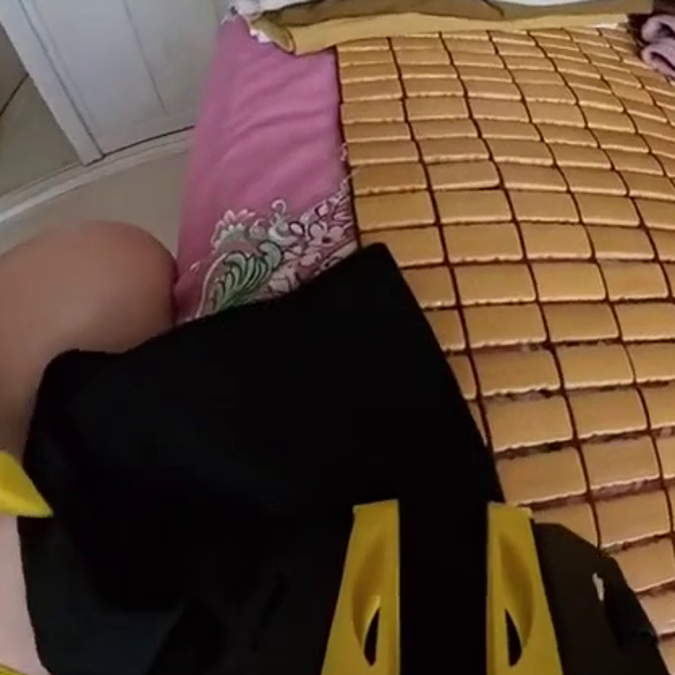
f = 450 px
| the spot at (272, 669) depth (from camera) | 0.063 m |
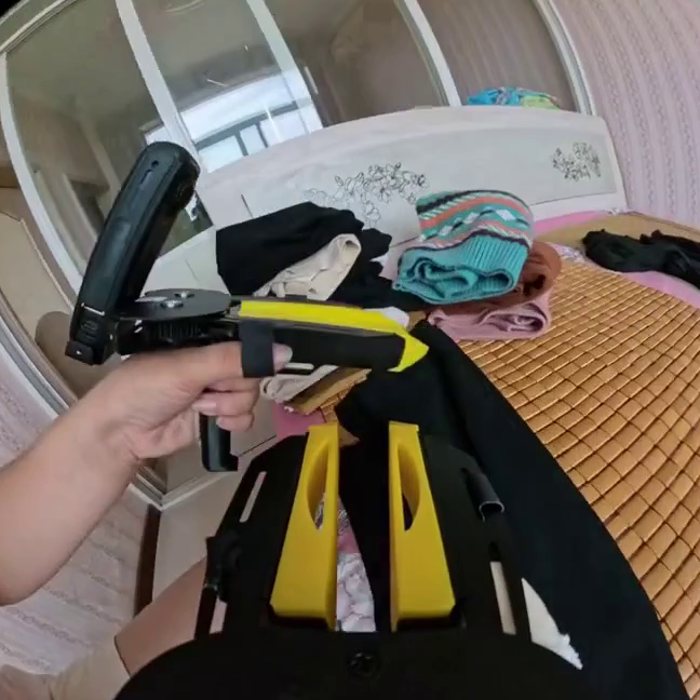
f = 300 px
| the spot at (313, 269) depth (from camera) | 0.547 m |
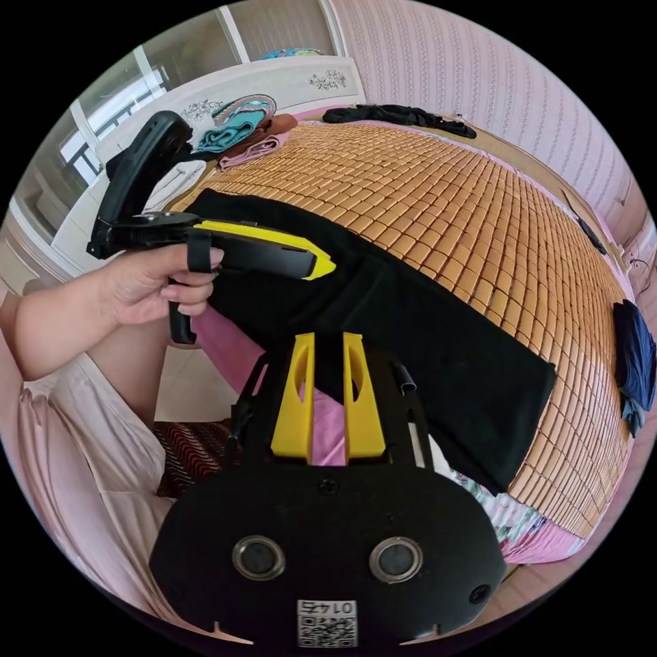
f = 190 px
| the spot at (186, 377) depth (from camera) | 0.854 m |
